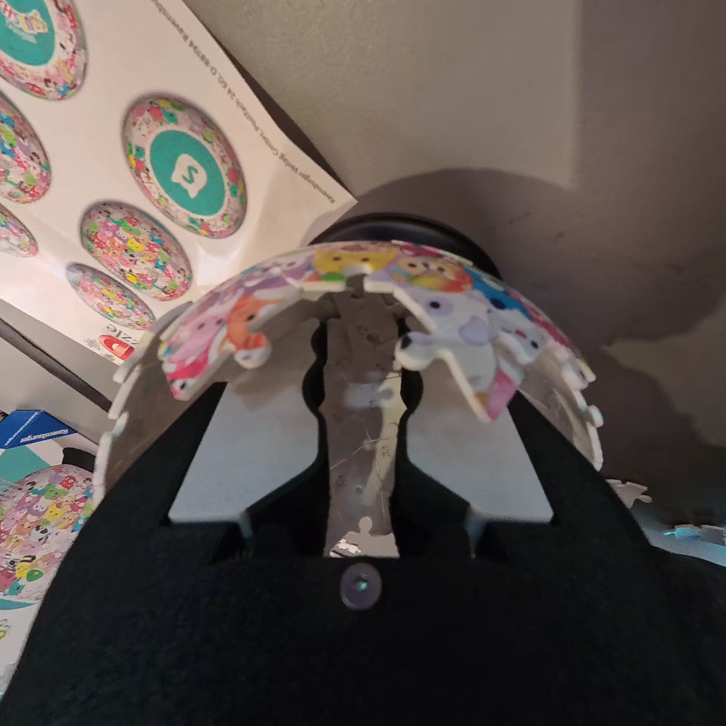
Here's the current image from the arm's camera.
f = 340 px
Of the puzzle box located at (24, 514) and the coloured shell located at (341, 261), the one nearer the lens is the coloured shell.
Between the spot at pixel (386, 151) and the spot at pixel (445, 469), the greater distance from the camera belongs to the spot at pixel (386, 151).
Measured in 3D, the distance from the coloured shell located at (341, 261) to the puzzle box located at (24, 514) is 41.9 centimeters.
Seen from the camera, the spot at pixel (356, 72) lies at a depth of 8.6 centimeters.
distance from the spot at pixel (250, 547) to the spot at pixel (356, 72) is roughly 11.4 centimeters
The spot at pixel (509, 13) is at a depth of 7.3 centimeters.
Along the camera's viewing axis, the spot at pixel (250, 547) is 6.5 centimeters out.
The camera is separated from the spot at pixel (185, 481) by 6.9 centimeters.
